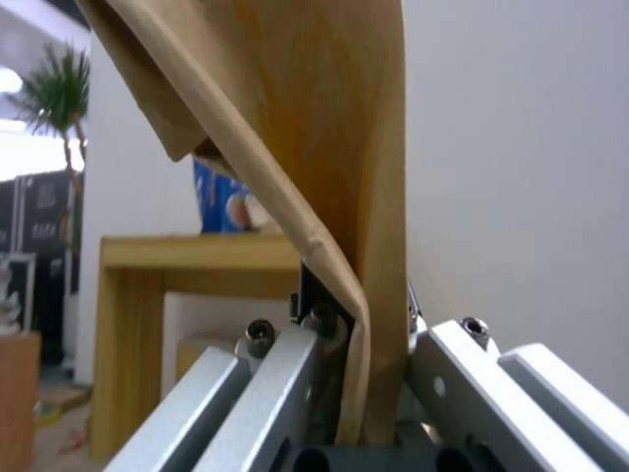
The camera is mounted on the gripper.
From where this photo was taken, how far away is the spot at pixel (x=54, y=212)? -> That's 111.3 in.
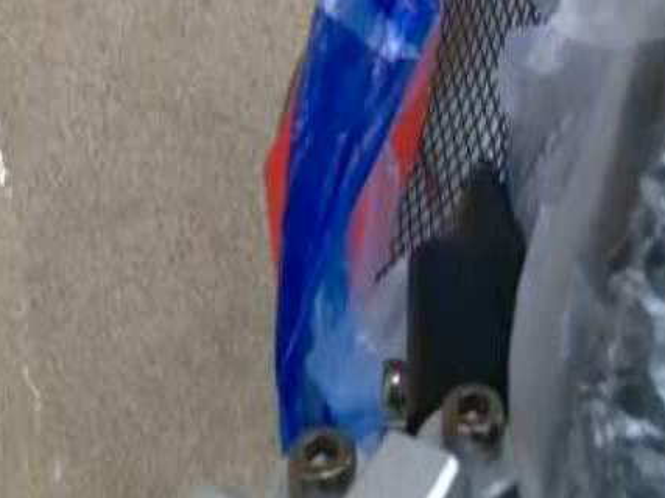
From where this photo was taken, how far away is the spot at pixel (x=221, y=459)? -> That's 15.8 in.
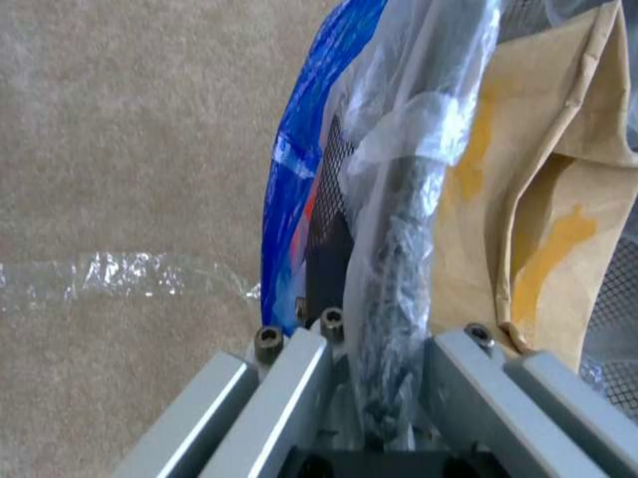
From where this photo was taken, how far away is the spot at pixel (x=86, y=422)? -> That's 15.1 in.
